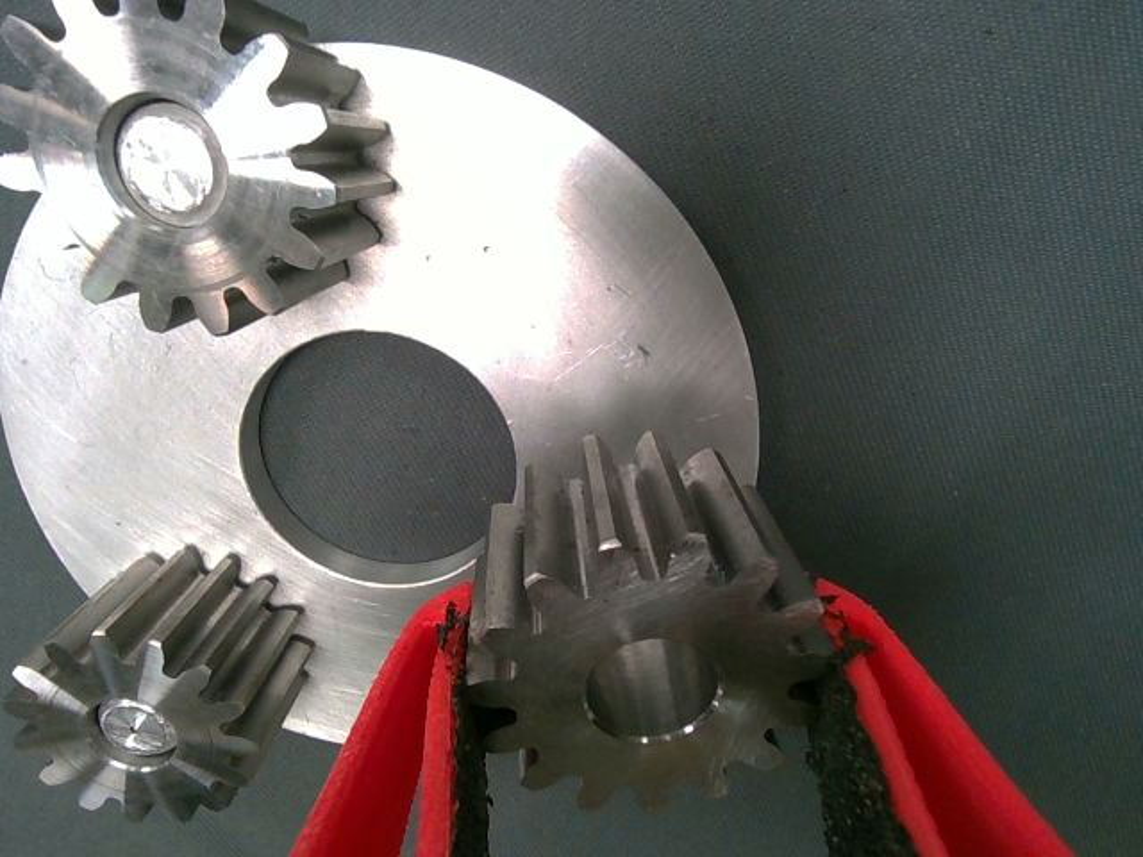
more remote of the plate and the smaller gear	the plate
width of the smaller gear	3.8 centimetres
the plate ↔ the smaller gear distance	6.4 centimetres
